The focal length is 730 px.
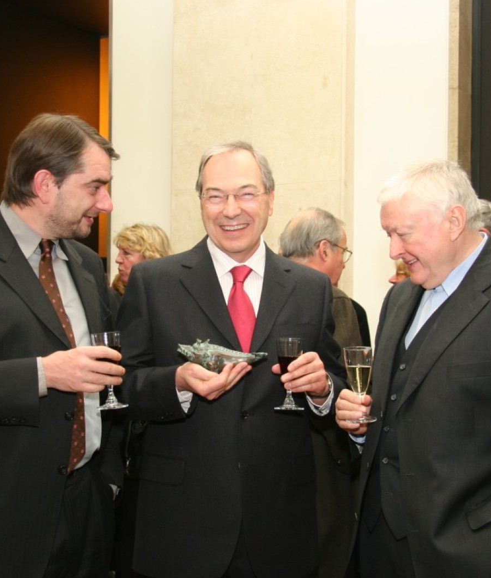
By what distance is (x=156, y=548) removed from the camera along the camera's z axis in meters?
2.42

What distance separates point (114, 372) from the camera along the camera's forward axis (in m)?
2.29

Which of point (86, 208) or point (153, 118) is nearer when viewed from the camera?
point (86, 208)

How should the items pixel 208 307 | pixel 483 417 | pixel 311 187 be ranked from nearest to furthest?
pixel 483 417
pixel 208 307
pixel 311 187

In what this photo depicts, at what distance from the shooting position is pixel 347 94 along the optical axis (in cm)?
510

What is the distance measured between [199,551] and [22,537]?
582mm

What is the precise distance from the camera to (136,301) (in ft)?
8.41

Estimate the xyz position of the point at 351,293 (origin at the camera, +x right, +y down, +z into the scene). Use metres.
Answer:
(0.76, 0.04, 5.21)

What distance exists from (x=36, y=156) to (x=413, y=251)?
1394mm

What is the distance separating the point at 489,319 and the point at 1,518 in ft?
5.45

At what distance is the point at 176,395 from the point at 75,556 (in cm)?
72

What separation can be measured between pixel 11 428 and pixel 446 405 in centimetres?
139

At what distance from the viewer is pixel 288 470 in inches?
98.2

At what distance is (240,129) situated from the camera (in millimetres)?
5434

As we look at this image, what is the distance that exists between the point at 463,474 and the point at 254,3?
4192 millimetres

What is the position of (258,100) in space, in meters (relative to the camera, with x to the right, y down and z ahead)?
(0.10, -1.38, 5.35)

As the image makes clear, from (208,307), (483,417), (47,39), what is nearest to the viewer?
(483,417)

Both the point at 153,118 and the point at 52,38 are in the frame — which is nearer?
the point at 153,118

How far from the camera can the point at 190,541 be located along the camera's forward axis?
2.38 m

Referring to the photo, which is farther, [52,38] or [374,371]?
[52,38]

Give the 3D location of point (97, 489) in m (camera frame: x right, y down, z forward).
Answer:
(-0.54, 0.74, 2.67)

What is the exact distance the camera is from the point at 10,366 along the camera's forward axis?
7.57 ft

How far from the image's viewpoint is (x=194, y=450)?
96.1 inches
